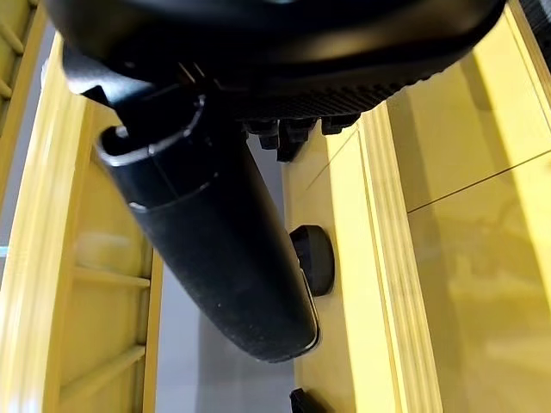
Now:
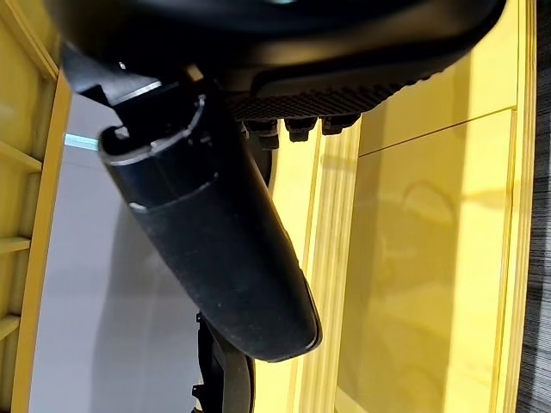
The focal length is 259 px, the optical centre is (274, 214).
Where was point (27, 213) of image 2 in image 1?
[141, 324]
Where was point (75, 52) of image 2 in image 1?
on the gripper
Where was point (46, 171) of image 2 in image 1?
[153, 285]
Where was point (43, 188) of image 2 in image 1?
[151, 300]
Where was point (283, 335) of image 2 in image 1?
on the gripper
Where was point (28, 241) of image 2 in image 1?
[144, 348]
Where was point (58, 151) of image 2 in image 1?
[159, 266]
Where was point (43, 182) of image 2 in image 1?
[151, 295]
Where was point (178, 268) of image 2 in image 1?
on the gripper
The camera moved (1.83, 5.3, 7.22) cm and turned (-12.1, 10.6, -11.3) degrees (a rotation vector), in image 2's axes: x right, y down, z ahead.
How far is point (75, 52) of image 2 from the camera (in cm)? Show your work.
Match in image 1: it moves with the camera, so can't triangulate
Estimated depth ≈ 4.4 cm
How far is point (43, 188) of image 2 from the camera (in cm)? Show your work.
Match in image 1: (151, 300)
Lens distortion: small
With the camera's turn undone = (151, 300) rotated by (12.1, -10.6, 11.3) degrees = (82, 217)
Disparity in x = 82 − 43 = 39 px
Pixels from centre = 82 − 274 = -192 px
Depth = (focal length × move right − pixels from centre × move ahead) / disparity = (259 × 1.83 − (-192) × 7.22) / 39 = (473.97 − (-1386.24)) / 39 = 1860.21 / 39 = 47.7 cm
